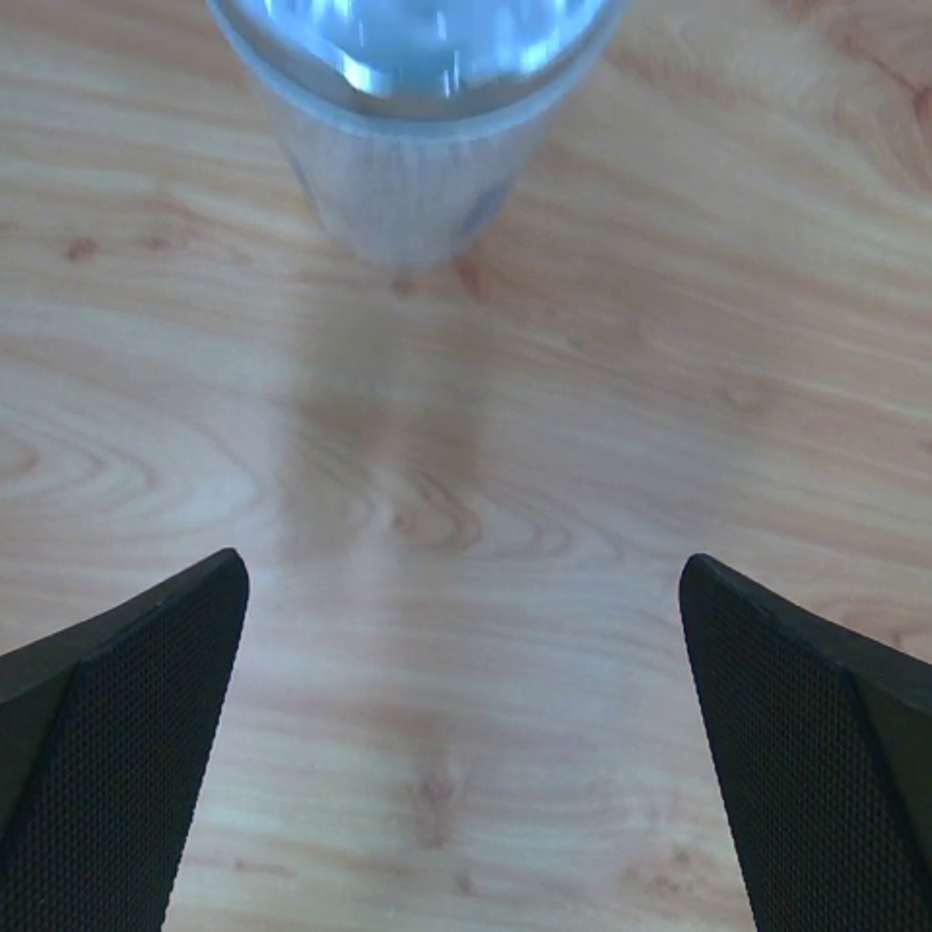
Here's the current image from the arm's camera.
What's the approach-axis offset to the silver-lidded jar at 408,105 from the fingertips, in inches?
0.8

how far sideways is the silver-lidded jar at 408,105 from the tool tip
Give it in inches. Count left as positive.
+0.3

